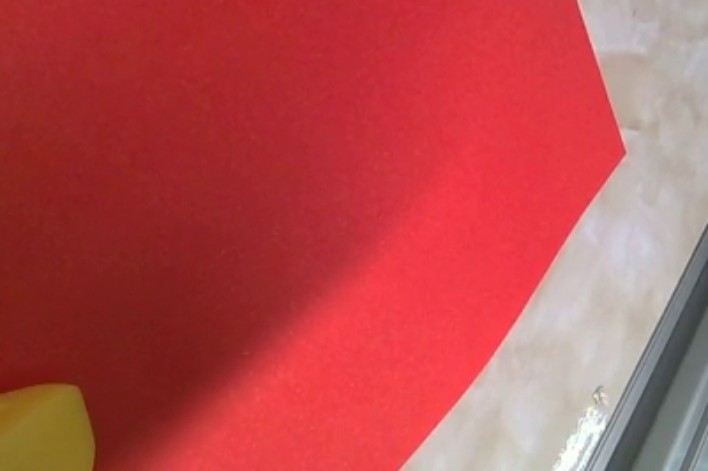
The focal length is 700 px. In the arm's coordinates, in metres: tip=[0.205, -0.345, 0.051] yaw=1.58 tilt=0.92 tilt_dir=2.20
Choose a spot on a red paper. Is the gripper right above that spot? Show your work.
Red paper: at (200, 147)
Where the gripper would land: (243, 371)
Gap right in the picture ~ -0.009 m
Gap up in the picture ~ 0.038 m
Picture right, in the arm's axes = (cos(yaw), sin(yaw)) = (cos(1.58), sin(1.58)) = (-0.009, 1.000)
Picture up, in the arm's axes = (-sin(yaw), cos(yaw)) = (-1.000, -0.009)
Move = gap right * picture right + gap up * picture up = -0.009 * (-0.009, 1.000) + 0.038 * (-1.000, -0.009) = (-0.038, -0.009) m
New position = tip + move = (0.205, -0.345) + (-0.038, -0.009) = (0.167, -0.354) m
Distance to move = sqrt((-0.038)**2 + (-0.009)**2) = 0.039 m
Lined up (within 0.02 m)? 0.039 >= 0.02, so no
